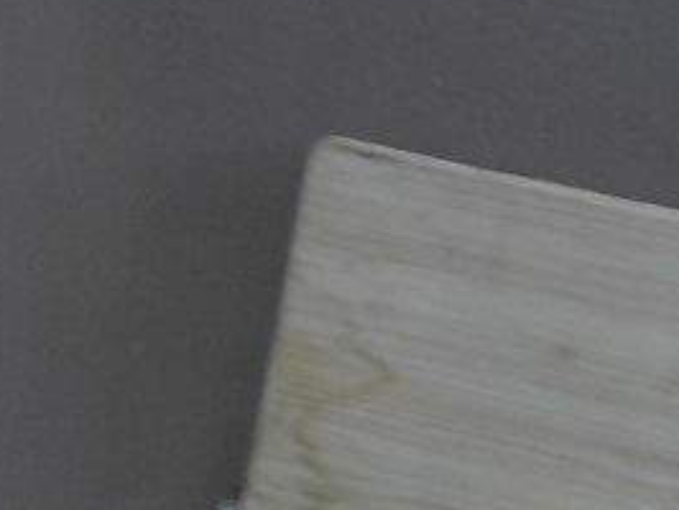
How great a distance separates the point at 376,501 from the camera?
18.6cm

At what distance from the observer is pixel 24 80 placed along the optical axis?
0.21 metres

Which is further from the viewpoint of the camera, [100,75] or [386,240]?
[100,75]

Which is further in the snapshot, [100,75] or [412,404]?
[100,75]

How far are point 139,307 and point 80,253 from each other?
0.047ft

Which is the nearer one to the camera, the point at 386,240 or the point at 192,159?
the point at 386,240

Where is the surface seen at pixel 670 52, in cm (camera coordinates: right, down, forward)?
(5.5, -3.4, 19.5)

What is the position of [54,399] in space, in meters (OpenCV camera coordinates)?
(-0.051, 0.026, 0.215)

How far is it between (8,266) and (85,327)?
0.059ft

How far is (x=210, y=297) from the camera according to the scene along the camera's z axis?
0.21 m

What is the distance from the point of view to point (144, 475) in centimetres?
21.3

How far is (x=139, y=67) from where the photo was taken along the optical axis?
0.21 meters

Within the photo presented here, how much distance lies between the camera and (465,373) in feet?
0.60

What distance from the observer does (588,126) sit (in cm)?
19.7

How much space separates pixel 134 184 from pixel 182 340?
29 mm

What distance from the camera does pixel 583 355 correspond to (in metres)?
0.18

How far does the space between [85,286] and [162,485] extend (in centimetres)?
3.8

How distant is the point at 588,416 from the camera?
181 mm

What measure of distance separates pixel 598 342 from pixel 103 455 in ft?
0.30

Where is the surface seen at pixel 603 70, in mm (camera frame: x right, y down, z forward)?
(45, -31, 196)

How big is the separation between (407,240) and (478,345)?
20 millimetres
